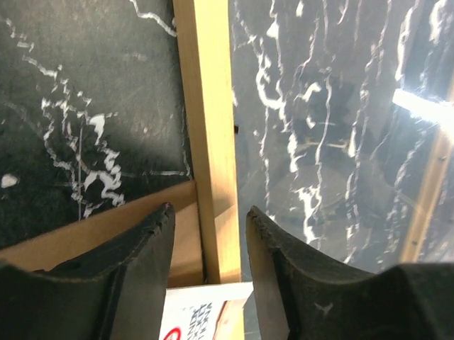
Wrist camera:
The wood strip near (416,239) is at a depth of 18 inches.
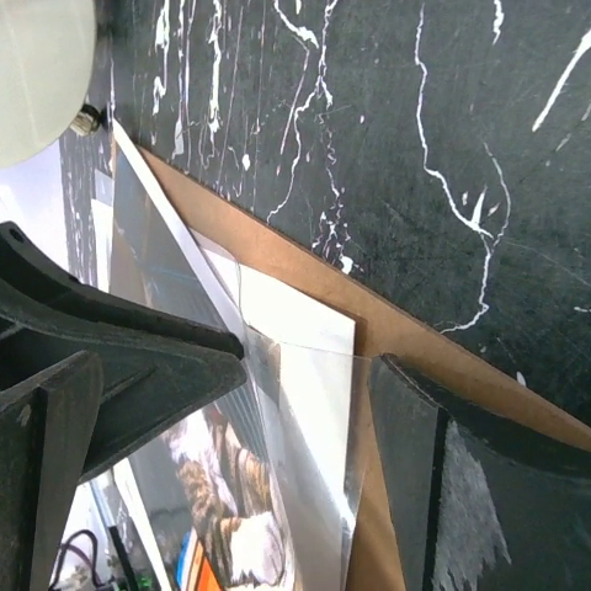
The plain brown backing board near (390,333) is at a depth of 6 inches.
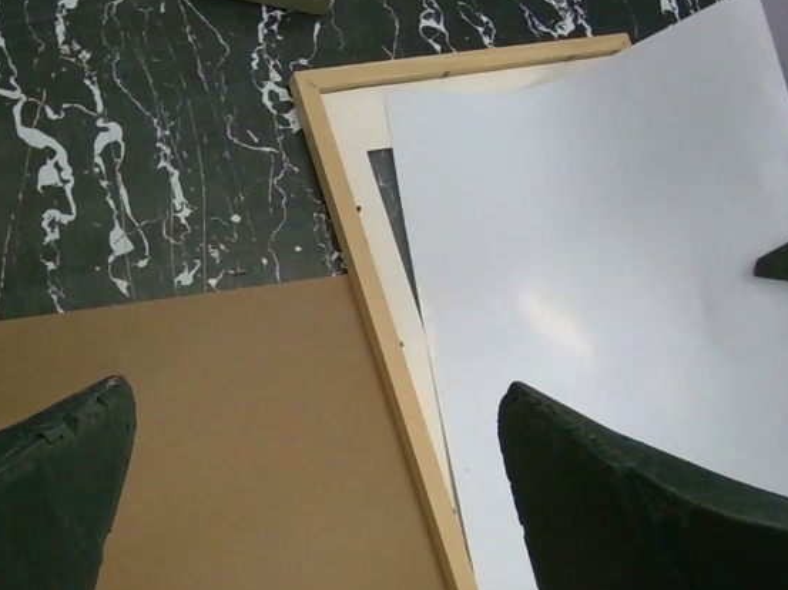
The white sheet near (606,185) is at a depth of 19 inches.
